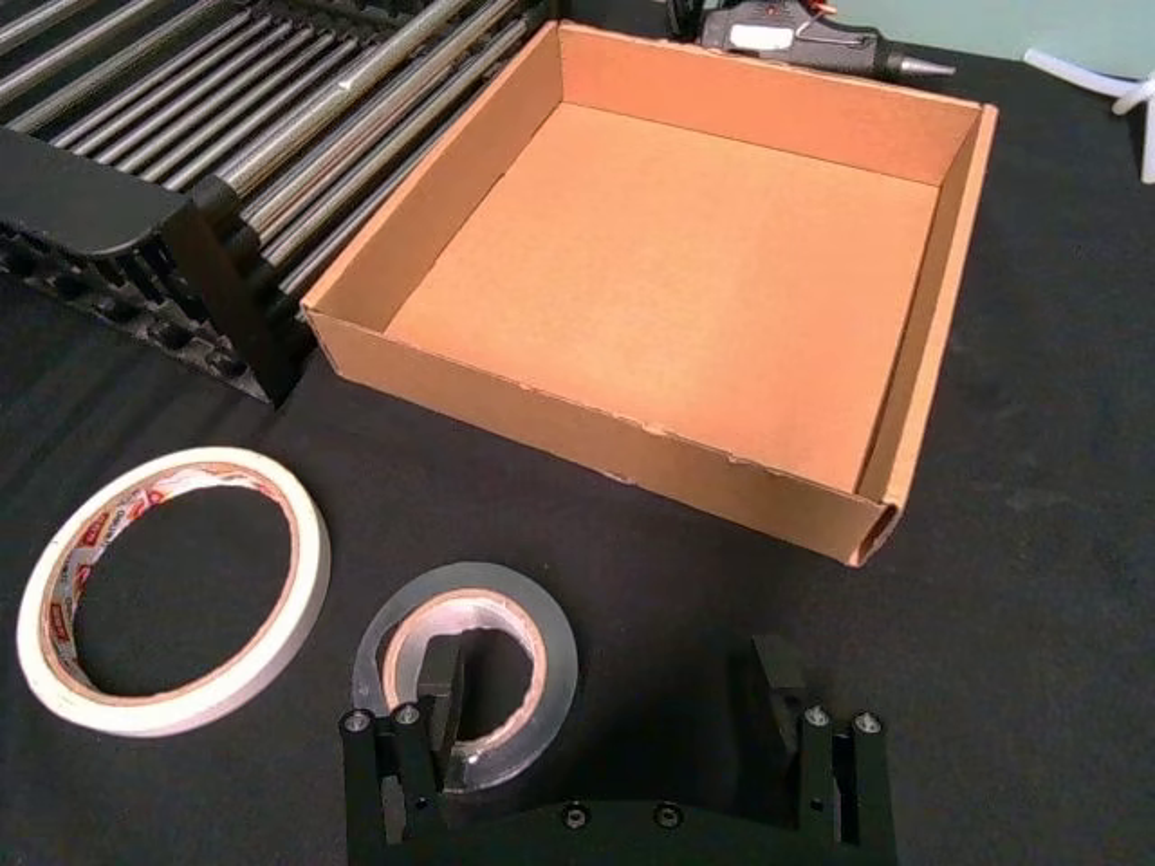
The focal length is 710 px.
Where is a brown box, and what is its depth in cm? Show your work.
Pixel: (596, 460)
Edges: (391, 199), (946, 342)
Span in pixels = √((946 − 391)² + (342 − 199)²) = 573 px
Actual span ≈ 20.2 cm
Distance = focal length × actual span ÷ span in pixels = 710 × 20.2 ÷ 573 = 25.0 cm
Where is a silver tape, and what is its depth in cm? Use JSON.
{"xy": [527, 625], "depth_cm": 19.8}
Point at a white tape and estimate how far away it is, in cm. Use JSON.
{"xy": [183, 700], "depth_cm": 19.7}
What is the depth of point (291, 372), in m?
0.267
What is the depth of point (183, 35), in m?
0.392
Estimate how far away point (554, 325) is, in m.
0.282
